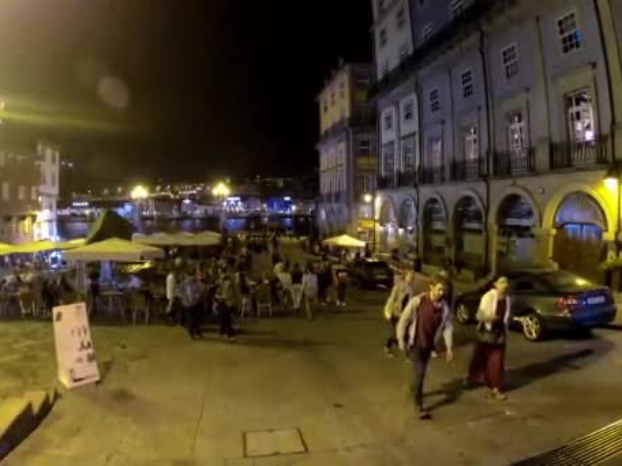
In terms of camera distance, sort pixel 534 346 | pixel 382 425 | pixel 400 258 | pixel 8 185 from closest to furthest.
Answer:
1. pixel 382 425
2. pixel 534 346
3. pixel 400 258
4. pixel 8 185

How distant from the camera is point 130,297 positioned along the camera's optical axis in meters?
16.6

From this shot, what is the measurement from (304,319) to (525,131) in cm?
1323

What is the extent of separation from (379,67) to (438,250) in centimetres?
1516

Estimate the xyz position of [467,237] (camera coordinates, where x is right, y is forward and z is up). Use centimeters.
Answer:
(780, 2968, -24)

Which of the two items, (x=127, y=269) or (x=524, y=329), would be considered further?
(x=127, y=269)

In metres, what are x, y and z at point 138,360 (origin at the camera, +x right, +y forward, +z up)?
(-3.47, 11.45, -2.57)

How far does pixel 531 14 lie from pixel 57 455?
898 inches

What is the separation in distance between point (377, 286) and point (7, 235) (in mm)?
30076

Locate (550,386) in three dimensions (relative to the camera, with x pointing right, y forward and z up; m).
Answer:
(3.71, 9.29, -2.39)

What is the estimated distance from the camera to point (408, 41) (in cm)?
3579

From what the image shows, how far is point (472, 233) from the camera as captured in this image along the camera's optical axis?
29.1 m

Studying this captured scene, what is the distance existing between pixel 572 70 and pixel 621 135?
3618 mm

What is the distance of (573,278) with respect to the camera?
1339 centimetres

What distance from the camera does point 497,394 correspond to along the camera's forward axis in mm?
8595

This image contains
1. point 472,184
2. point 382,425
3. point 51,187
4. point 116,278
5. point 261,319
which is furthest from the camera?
point 51,187

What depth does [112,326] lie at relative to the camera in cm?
1554

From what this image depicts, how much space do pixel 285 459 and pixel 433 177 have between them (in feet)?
89.3

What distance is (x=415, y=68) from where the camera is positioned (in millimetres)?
33664

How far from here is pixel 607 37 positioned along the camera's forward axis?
19156 mm

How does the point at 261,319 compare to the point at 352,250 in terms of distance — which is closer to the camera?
the point at 261,319

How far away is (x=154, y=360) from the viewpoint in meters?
11.4

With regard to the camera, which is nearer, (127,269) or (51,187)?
(127,269)
